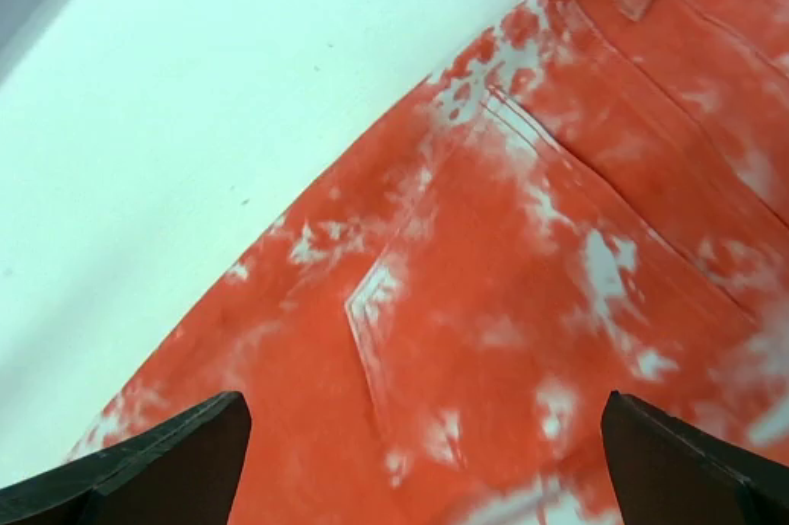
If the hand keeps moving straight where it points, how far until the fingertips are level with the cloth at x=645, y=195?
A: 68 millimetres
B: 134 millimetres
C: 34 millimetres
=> B
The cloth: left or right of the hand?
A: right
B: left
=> A
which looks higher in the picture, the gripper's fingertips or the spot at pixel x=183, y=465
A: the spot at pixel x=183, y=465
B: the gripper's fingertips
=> B
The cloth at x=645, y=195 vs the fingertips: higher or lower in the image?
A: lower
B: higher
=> B
